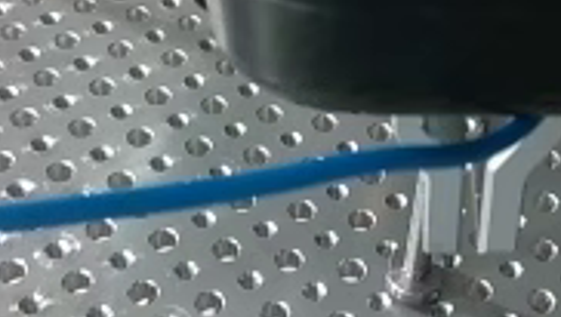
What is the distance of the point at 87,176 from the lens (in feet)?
1.04

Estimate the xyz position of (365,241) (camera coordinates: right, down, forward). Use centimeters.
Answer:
(2.7, 2.7, 29.9)

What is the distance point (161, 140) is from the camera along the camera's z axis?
32.8cm

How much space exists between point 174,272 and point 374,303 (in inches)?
2.45

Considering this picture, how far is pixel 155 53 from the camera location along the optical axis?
35.6 cm

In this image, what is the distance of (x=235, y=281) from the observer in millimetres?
291

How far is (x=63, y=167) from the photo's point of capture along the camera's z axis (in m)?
0.32

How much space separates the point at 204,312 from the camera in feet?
0.93

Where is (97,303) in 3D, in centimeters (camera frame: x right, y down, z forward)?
(-5.4, 4.3, 28.7)

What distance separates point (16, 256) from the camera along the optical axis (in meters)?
0.30

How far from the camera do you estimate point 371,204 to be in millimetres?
309

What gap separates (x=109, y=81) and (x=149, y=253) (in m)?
0.08

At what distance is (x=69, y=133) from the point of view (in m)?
0.33

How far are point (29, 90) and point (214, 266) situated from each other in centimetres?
10.1

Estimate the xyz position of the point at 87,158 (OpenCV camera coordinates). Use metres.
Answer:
(-0.063, 0.000, 0.323)

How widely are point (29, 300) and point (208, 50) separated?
11.7cm
